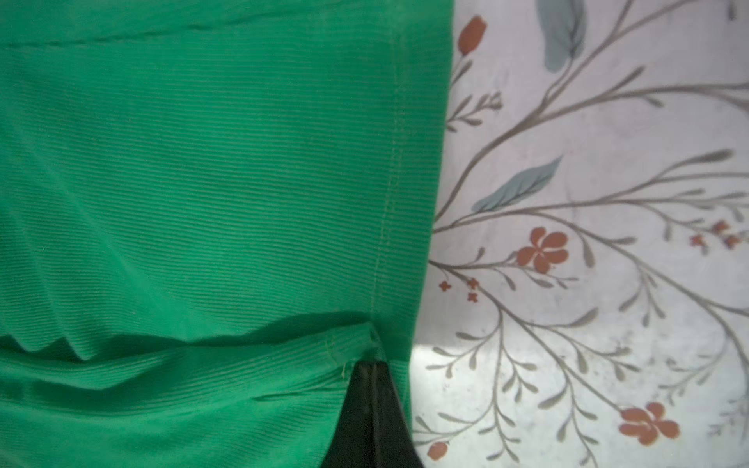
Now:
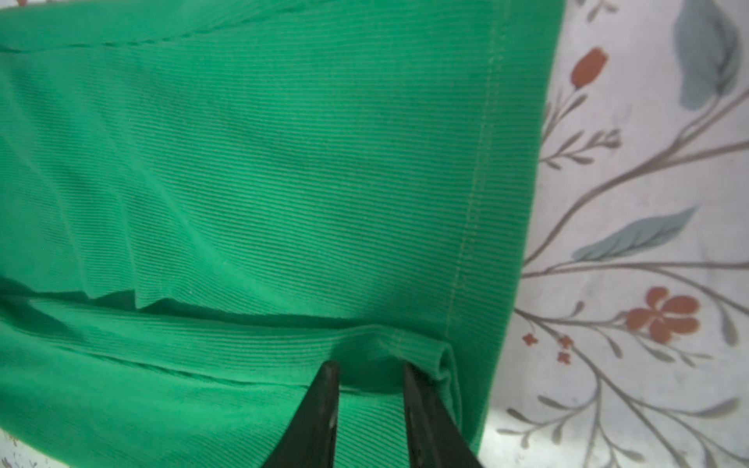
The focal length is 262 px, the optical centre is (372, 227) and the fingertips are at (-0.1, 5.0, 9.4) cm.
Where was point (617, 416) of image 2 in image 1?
[515, 338]
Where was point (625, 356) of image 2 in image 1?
[518, 288]
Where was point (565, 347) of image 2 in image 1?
[473, 288]
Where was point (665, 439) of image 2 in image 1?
[550, 349]
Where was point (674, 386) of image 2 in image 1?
[554, 306]
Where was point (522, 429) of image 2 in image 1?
[446, 362]
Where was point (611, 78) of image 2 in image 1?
[490, 44]
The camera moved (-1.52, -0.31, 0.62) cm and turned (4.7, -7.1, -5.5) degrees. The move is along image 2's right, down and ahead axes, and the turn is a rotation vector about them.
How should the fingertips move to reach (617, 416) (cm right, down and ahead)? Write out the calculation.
Match in image 1: (515, 338)
Lens distortion: small
Without the rotation = (515, 338) rotated by (-4.7, 7.1, 5.5) degrees = (554, 391)
Shift in x = 554 - 617 = -63 px
Pixels from centre = 554 - 372 = 182 px
Depth = (focal length · move right - pixels from centre · move ahead) / shift = (262 · (-1.52) - 182 · 0.62) / (-63) = (-398.24 - 112.84) / (-63) = -511.08 / (-63) = 8.1 cm
Right of the camera ≈ 7.6 cm
Down from the camera ≈ 5.5 cm
From the fingertips = (right, down, depth) - fingertips = (7.6, 5.5, 8.1) - (-0.1, 5.0, 9.4) = (7.7, 0.5, -1.3) cm
Between the fingers? no
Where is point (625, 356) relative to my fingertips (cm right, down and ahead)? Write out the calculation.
Match in image 1: (518, 288)
Lens distortion: small
Without the rotation = (518, 288) rotated by (-4.7, 7.1, 5.5) degrees = (560, 334)
Shift in x = 560 - 625 = -65 px
Pixels from centre = 560 - 372 = 188 px
Depth = (focal length · move right - pixels from centre · move ahead) / shift = (262 · (-1.52) - 188 · 0.62) / (-65) = (-398.24 - 116.56) / (-65) = -514.8 / (-65) = 7.9 cm
Right of the camera ≈ 7.7 cm
Down from the camera ≈ 3.7 cm
From the fingertips = (right, down, depth) - fingertips = (7.7, 3.7, 7.9) - (-0.1, 5.0, 9.4) = (7.8, -1.3, -1.5) cm
Between the fingers? no
